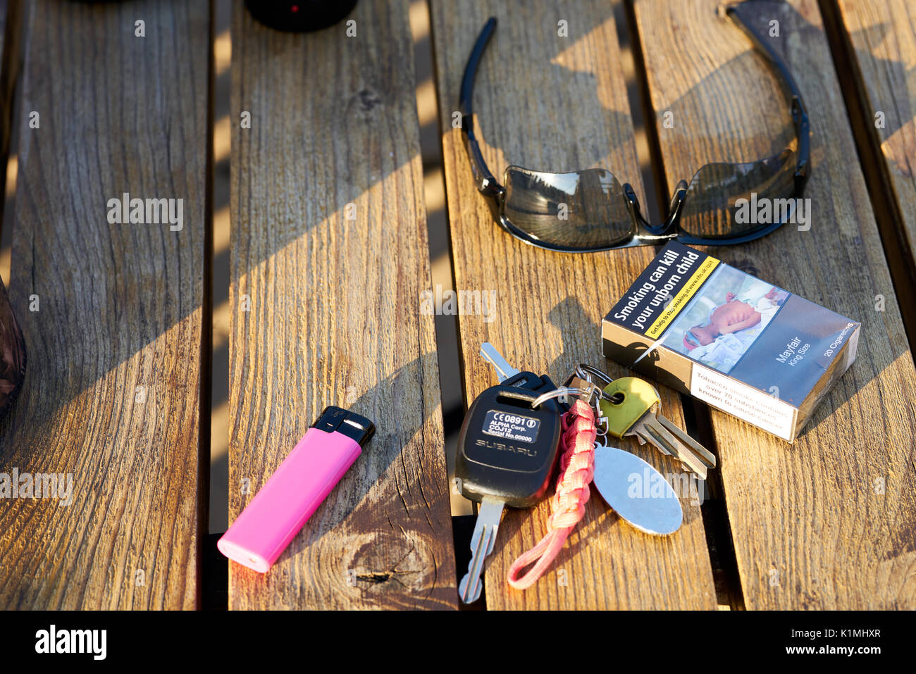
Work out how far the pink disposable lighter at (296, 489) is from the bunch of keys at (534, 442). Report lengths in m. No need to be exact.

roughly 0.10 m

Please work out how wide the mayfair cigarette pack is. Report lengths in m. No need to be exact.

It measures about 0.06 m.

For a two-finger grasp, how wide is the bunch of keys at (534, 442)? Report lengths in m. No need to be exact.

Somewhere near 0.10 m.

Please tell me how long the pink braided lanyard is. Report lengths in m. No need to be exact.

It comes to about 0.08 m.

